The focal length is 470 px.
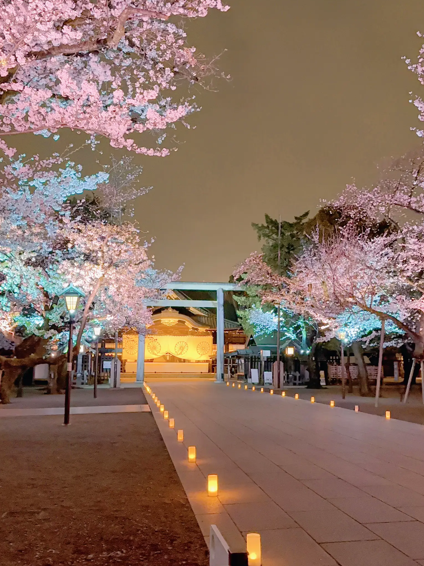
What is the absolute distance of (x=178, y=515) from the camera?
16.8 ft

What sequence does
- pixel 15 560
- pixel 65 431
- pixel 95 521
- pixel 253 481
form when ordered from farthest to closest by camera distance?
pixel 65 431 → pixel 253 481 → pixel 95 521 → pixel 15 560

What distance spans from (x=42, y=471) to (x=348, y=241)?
18633 millimetres

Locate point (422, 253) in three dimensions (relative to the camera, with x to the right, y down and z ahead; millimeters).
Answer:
(6755, -942, 15136)

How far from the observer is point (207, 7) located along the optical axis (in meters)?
7.69

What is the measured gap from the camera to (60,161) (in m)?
15.6

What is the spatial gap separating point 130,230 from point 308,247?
12.3m

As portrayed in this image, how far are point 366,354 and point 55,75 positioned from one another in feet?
92.1

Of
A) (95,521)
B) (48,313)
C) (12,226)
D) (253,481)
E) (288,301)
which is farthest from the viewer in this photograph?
(288,301)

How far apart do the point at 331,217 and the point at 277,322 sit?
746cm

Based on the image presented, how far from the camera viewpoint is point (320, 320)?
23484mm

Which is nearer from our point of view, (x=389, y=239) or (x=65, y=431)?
(x=65, y=431)

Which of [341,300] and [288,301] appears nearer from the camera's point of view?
[341,300]

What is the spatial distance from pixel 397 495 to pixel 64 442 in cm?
673

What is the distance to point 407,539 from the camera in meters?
4.28

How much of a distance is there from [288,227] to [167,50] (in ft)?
85.7

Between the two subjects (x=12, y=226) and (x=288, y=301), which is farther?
(x=288, y=301)

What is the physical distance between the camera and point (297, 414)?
48.0ft

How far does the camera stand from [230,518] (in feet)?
16.3

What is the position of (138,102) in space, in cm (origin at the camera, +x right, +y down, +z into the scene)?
(-134, -329, 862)

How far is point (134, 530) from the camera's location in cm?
462

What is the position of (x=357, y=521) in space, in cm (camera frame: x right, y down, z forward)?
(149, 243, 481)

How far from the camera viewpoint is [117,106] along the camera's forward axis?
8349 millimetres
